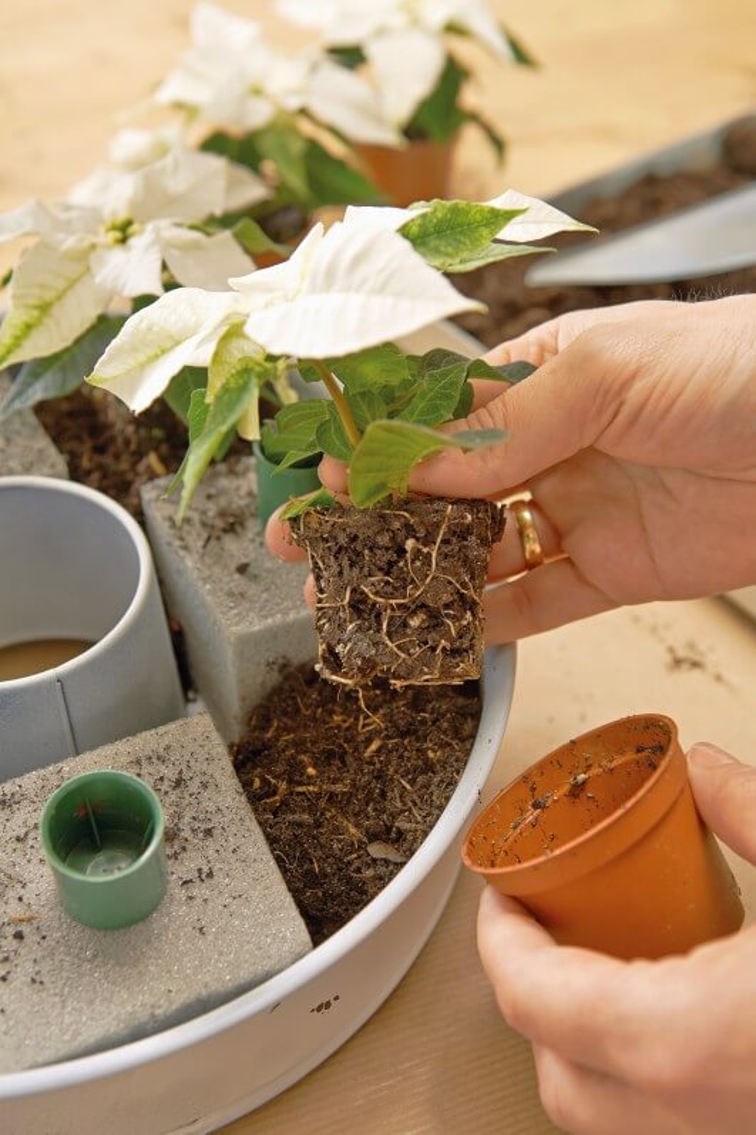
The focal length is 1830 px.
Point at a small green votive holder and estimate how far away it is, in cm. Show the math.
Pixel: (106, 848)
Endpoints: (93, 772), (118, 929)
Size in pixels = √((118 - 93)² + (929 - 772)²) = 159 px
Real size ≈ 4.5 cm
Depth = focal length · real size / size in pixels = 1830 · 4.5 / 159 = 51.8 cm
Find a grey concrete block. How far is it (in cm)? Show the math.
Pixel: (228, 591)
Endpoints: (208, 472), (242, 731)
Size in pixels = √((242 - 208)² + (731 - 472)²) = 261 px
Real size ≈ 8.5 cm
Depth = focal length · real size / size in pixels = 1830 · 8.5 / 261 = 59.6 cm
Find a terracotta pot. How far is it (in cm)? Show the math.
Pixel: (611, 845)
Endpoints: (506, 788), (742, 919)
Size in pixels = √((742 - 506)² + (919 - 788)²) = 270 px
Real size ≈ 7.4 cm
Depth = focal length · real size / size in pixels = 1830 · 7.4 / 270 = 50.2 cm
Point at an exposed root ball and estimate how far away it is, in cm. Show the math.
Pixel: (400, 588)
Endpoints: (339, 681), (457, 500)
Size in pixels = √((457 - 339)² + (681 - 500)²) = 216 px
Real size ≈ 6.2 cm
Depth = focal length · real size / size in pixels = 1830 · 6.2 / 216 = 52.5 cm
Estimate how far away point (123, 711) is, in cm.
56.6
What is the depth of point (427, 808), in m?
0.549
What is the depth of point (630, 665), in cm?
67.2
